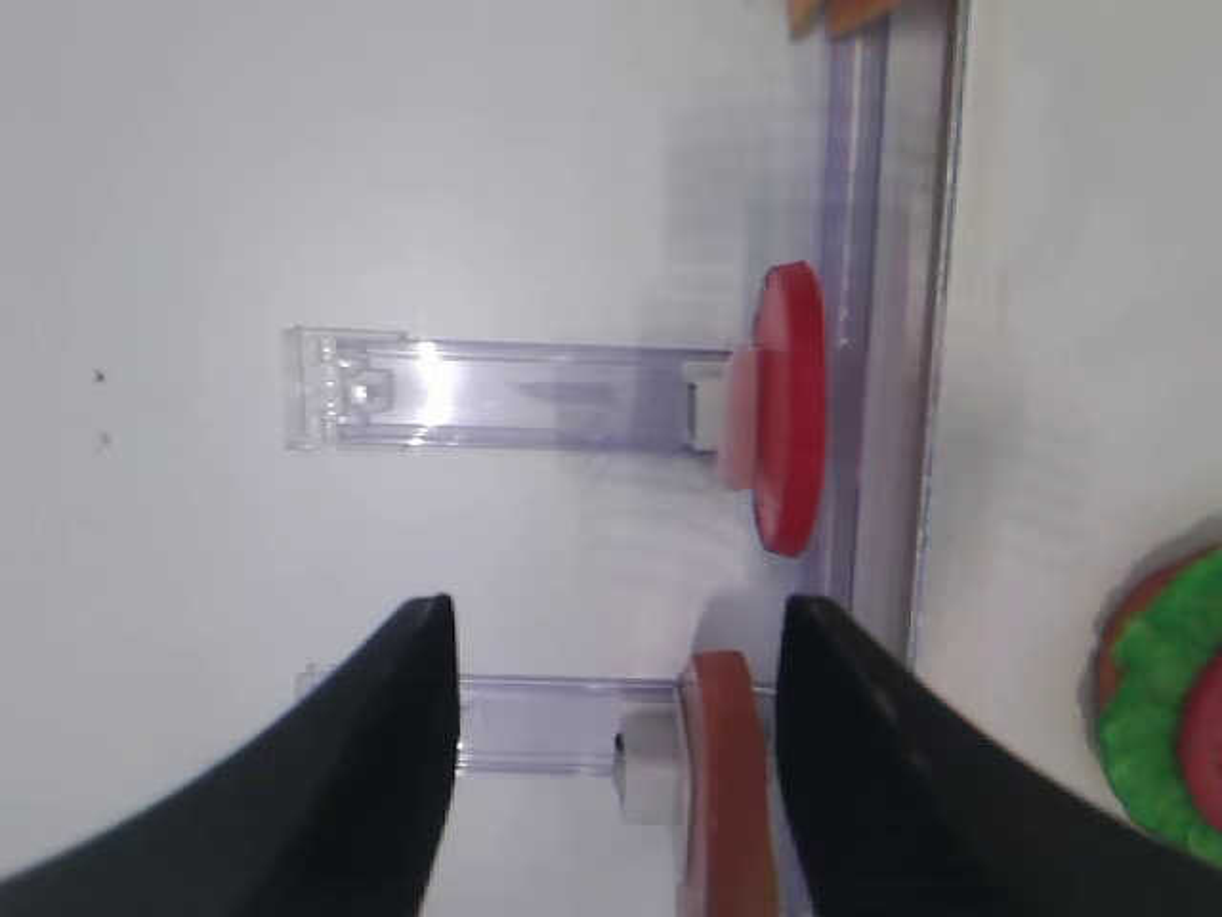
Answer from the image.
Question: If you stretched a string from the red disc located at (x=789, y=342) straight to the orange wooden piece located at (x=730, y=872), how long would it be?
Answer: ~12.8 centimeters

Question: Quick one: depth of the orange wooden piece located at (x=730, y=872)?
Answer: ~22.6 centimeters

